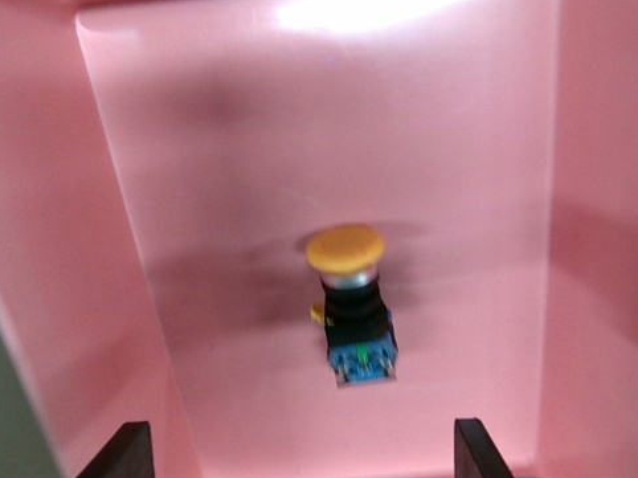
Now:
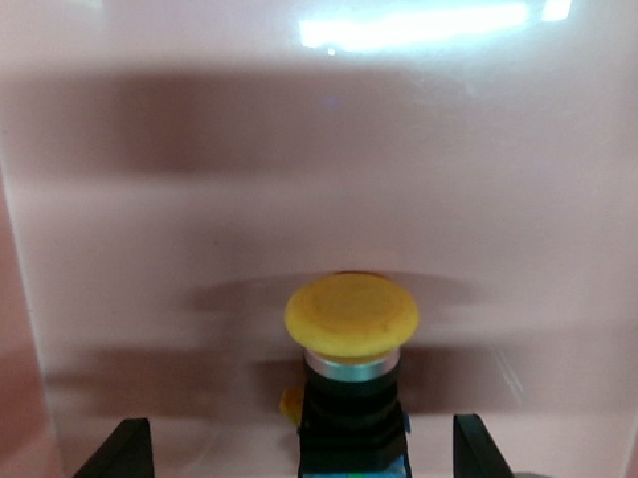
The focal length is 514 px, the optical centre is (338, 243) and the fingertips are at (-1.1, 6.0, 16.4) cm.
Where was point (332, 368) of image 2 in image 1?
[338, 282]
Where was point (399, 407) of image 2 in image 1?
[382, 301]
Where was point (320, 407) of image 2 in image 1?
[335, 307]
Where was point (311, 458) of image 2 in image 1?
[334, 340]
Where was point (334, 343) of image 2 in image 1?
[336, 265]
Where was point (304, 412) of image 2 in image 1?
[323, 309]
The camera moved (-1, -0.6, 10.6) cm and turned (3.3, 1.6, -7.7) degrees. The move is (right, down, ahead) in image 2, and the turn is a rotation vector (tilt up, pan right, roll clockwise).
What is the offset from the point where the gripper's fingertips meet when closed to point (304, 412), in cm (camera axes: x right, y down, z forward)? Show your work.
In image 1: (323, 309)
Lens distortion: small
With the camera's turn undone = (323, 309) rotated by (-3.3, -1.6, 7.7) degrees = (298, 336)
Disparity in y = 336 - 412 = -76 px
Pixels from centre = 336 - 243 = 93 px
Depth = (focal length * move down - pixels from centre * move ahead) / disparity = (514 * (-0.6) - 93 * 10.6) / (-76) = (-308.4 - 985.8) / (-76) = -1294.2 / (-76) = 17.0 cm
Right of the camera = (x - centre x) * depth / focal length = (304 - 338) * 17.0 / 514 = -1.1 cm
Down from the camera = (y - centre y) * depth / focal length = (412 - 243) * 17.0 / 514 = 5.6 cm
From the fingertips = (right, down, depth) - fingertips = (-1.1, 5.6, 17.0) - (-1.1, 6.0, 16.4) = (0.0, -0.4, 0.6) cm
Would closing now pinch that exact spot? maybe
